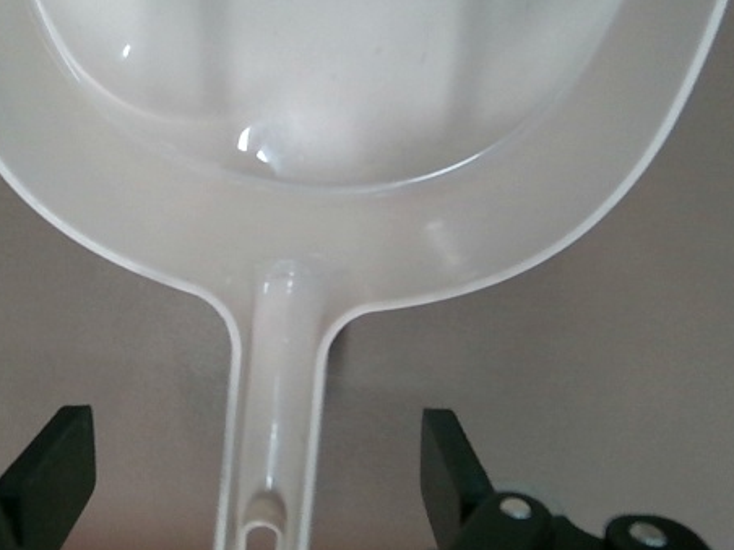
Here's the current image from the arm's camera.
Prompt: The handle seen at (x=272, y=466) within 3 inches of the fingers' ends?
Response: yes

